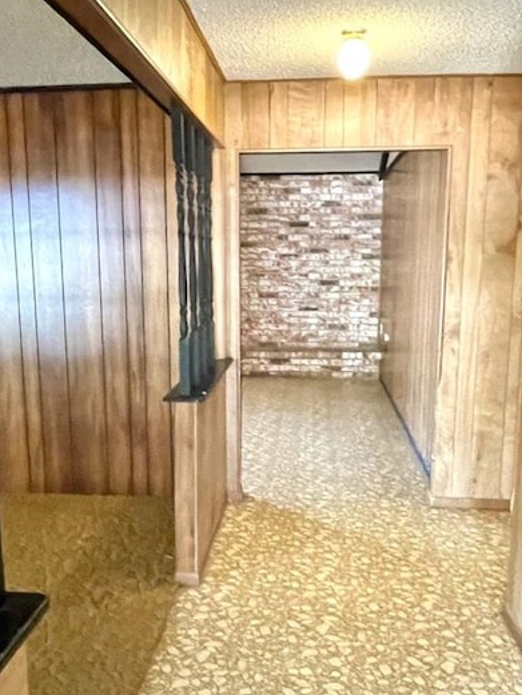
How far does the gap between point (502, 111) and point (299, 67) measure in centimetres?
109

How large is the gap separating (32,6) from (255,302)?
218 inches

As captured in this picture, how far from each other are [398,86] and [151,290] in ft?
5.57

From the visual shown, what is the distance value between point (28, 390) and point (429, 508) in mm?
2413

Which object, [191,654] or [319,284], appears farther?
[319,284]

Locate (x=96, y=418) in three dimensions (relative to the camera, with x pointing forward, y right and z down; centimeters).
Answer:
(375, -96, 42)

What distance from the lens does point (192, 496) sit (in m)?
2.72

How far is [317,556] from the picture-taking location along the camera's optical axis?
3025 mm

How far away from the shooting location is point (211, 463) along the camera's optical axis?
3.14m

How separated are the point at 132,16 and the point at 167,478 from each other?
8.46ft

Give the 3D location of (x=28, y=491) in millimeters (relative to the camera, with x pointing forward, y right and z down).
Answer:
(3823, -1391, 866)

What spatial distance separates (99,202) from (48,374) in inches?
40.4

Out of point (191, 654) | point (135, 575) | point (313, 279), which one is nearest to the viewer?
point (191, 654)

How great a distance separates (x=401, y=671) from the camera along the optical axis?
220 centimetres

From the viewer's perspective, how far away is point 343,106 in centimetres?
347

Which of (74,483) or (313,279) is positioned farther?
(313,279)

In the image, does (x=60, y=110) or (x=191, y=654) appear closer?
(x=191, y=654)

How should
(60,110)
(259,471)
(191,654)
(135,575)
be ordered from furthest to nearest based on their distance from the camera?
(259,471)
(60,110)
(135,575)
(191,654)

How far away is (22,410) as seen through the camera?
3.79 metres

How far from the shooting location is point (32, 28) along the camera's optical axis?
2.61 metres

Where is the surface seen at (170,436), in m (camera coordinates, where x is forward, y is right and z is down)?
(3.71, -0.53, 0.52)

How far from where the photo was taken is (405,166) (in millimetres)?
5678

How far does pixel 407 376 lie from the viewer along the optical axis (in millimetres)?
5253
